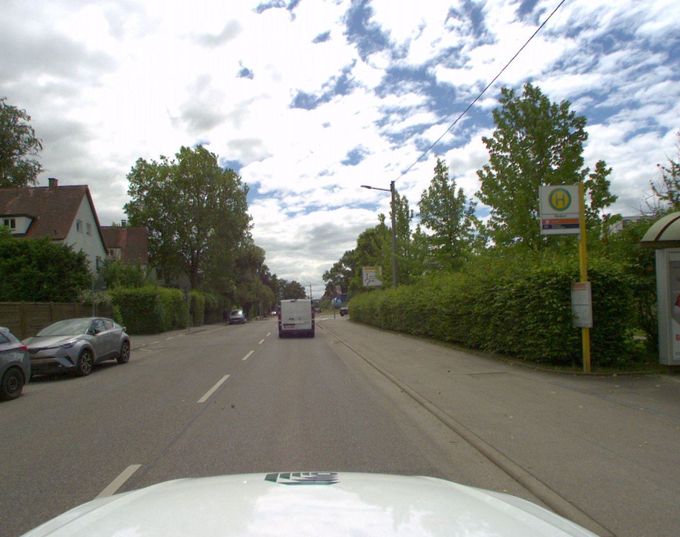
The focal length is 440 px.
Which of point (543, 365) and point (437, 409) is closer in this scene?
point (437, 409)

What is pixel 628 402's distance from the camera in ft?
20.4

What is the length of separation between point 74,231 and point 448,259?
28.2m

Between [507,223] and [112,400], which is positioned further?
[507,223]

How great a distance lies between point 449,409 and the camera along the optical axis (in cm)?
622

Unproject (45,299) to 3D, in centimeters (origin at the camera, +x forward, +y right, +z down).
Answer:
(1838, -1311, 135)

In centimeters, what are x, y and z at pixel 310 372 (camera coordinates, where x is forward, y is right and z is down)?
(997, -71, 235)

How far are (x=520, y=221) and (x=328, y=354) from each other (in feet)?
22.5

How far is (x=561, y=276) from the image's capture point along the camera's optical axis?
930 centimetres

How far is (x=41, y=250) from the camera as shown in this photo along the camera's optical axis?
1906 centimetres

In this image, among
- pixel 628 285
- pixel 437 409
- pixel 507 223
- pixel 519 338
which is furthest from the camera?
pixel 507 223

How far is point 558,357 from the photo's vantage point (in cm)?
1024

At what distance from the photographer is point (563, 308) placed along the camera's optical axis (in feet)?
30.1

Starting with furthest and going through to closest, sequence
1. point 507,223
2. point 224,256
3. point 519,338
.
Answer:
point 224,256
point 507,223
point 519,338

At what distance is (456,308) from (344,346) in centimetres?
438

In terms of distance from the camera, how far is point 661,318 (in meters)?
8.45

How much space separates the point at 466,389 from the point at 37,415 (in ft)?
22.7

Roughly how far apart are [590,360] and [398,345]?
7081 mm

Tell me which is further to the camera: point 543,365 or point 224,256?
point 224,256

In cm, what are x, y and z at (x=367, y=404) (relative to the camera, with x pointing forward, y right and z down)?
(670, 39, 205)

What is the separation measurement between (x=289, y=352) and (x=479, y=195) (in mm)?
7857

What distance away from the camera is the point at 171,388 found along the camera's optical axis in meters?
8.08

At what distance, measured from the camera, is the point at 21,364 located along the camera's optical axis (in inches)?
318
